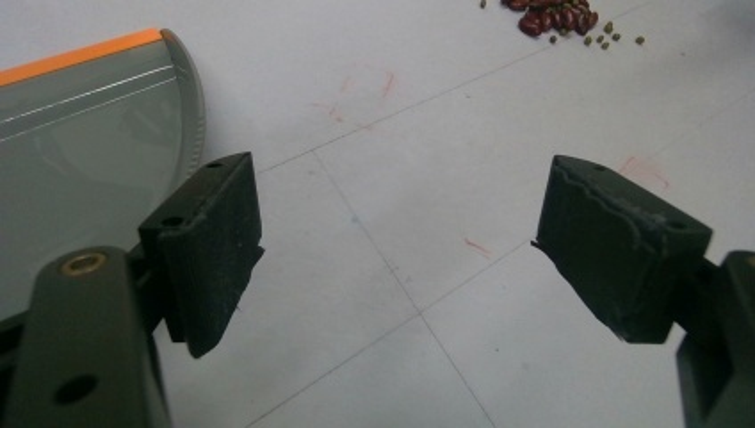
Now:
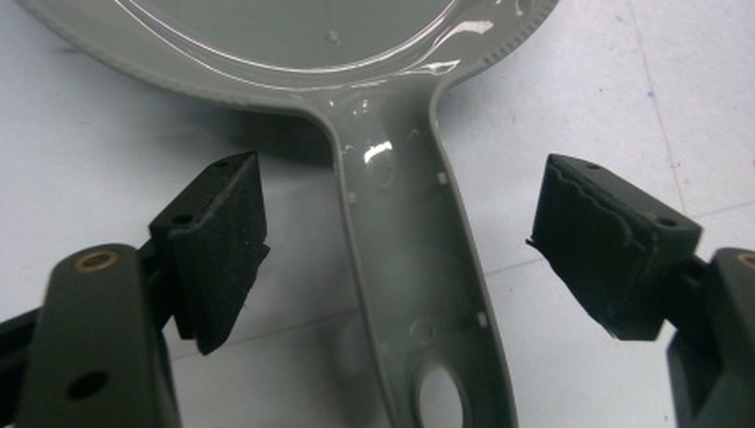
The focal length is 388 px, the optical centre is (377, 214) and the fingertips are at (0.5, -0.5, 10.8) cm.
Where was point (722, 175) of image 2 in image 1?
[440, 263]
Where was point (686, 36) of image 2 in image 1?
[374, 166]
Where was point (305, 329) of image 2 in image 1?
out of view
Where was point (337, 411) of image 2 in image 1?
out of view
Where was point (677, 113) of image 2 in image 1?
[383, 225]
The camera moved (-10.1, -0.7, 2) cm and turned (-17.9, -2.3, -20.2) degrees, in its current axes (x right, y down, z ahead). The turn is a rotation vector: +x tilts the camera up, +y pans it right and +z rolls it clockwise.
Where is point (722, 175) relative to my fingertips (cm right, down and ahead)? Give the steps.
Match in image 1: (440, 263)
Lens distortion: small
Corrected for the turn = (440, 263) rotated by (17.9, 2.3, 20.2) degrees = (456, 165)
Parallax in x = 456 - 722 = -266 px
Pixels from centre = 456 - 377 = 79 px
Depth = (focal length × move right - pixels from centre × move ahead) / parallax = (388 × (-10.1) - 79 × 2) / (-266) = (-3918.8 - 158) / (-266) = -4076.8 / (-266) = 15.3 cm
Right of the camera = (x - centre x) × depth / focal length = (722 - 377) × 15.3 / 388 = 13.6 cm
Down from the camera = (y - centre y) × depth / focal length = (175 - 214) × 15.3 / 388 = -1.5 cm
Offset = (right, down, depth) - fingertips = (13.6, -1.5, 15.3) - (0.5, -0.5, 10.8) = (13.1, -1.0, 4.5) cm
Between the fingers? no
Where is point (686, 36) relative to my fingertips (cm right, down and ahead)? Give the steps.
Match in image 1: (374, 166)
Lens distortion: small
Corrected for the turn = (374, 166) rotated by (17.9, 2.3, 20.2) degrees = (431, 41)
Parallax in x = 431 - 686 = -255 px
Pixels from centre = 431 - 377 = 54 px
Depth = (focal length × move right - pixels from centre × move ahead) / parallax = (388 × (-10.1) - 54 × 2) / (-255) = (-3918.8 - 108) / (-255) = -4026.8 / (-255) = 15.8 cm
Right of the camera = (x - centre x) × depth / focal length = (686 - 377) × 15.8 / 388 = 12.6 cm
Down from the camera = (y - centre y) × depth / focal length = (36 - 214) × 15.8 / 388 = -7.2 cm
Offset = (right, down, depth) - fingertips = (12.6, -7.2, 15.8) - (0.5, -0.5, 10.8) = (12.1, -6.7, 5.0) cm
Between the fingers? no
